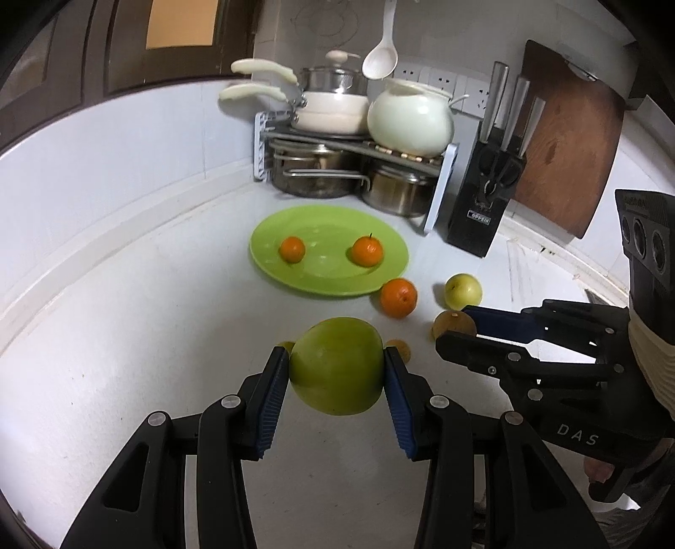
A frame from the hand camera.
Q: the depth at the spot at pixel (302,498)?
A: 5.6 inches.
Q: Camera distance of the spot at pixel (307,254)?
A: 13.9 inches.
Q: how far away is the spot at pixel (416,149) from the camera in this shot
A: 14.5 inches.
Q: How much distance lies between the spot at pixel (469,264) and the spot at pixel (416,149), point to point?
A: 8.4 inches.
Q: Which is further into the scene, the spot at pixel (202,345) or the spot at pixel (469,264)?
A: The spot at pixel (469,264).
